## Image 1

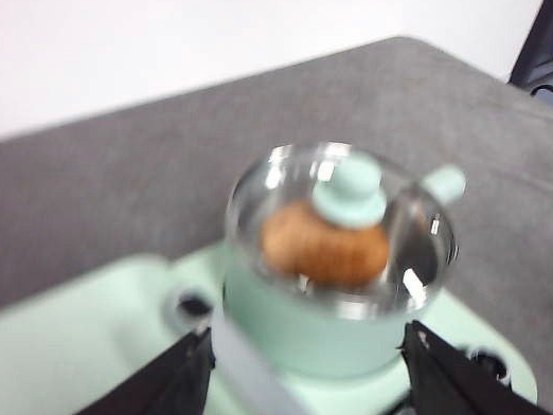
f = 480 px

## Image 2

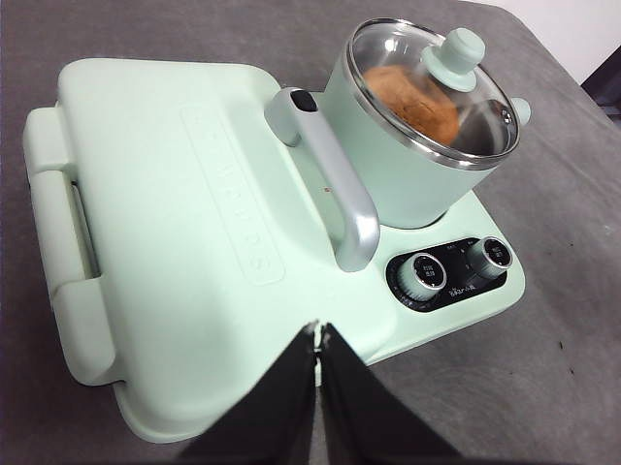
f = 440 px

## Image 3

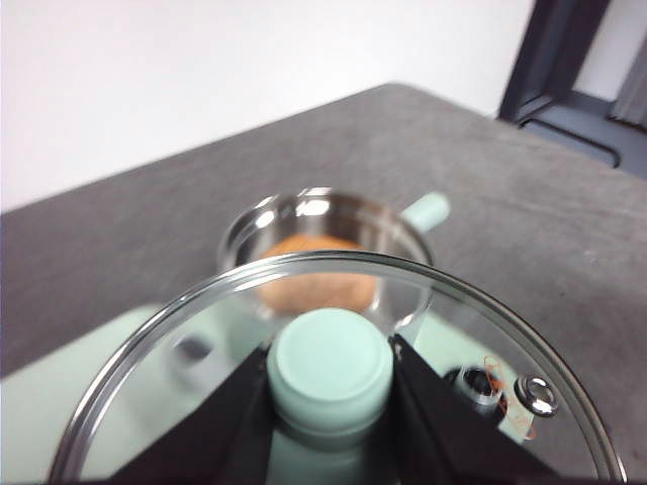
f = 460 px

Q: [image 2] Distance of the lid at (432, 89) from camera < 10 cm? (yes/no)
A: No.
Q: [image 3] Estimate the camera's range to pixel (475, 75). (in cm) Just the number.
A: 127.5
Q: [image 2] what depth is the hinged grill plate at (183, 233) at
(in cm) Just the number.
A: 26.1
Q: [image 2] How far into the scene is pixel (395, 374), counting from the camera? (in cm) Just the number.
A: 36.4
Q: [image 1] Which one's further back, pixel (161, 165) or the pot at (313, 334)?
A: pixel (161, 165)
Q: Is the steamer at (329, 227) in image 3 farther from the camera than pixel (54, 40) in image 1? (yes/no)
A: No.
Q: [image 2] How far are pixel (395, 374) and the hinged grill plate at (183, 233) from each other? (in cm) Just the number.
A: 21.2
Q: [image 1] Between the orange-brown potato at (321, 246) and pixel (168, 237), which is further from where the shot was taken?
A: pixel (168, 237)
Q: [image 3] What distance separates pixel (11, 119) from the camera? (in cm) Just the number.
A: 51.5
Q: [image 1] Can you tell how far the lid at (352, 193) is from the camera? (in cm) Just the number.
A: 29.6
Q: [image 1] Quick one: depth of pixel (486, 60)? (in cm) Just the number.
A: 129.1
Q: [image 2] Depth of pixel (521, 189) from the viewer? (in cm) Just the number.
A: 59.2
